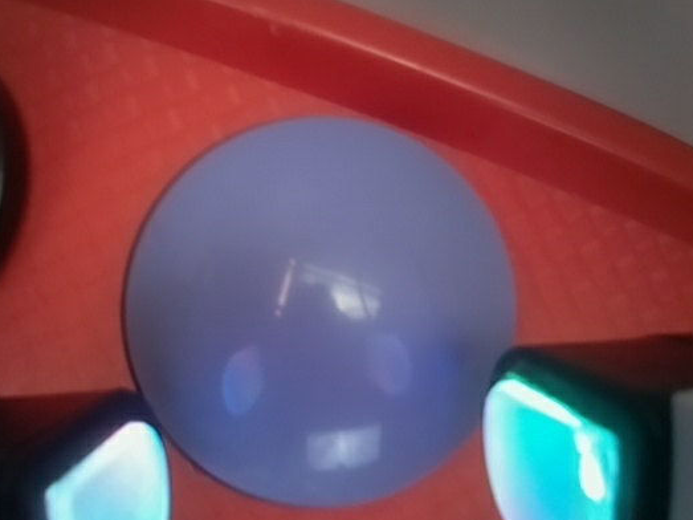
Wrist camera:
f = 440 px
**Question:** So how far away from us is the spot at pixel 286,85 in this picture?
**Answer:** 113 millimeters or so.

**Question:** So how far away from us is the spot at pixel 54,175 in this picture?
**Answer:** 103 millimeters or so.

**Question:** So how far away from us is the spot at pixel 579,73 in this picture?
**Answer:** 125 millimeters or so.

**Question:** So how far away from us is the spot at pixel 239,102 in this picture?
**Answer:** 112 millimeters or so.

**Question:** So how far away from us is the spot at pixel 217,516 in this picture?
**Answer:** 100 millimeters or so.

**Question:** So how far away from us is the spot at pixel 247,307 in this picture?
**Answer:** 74 millimeters or so.

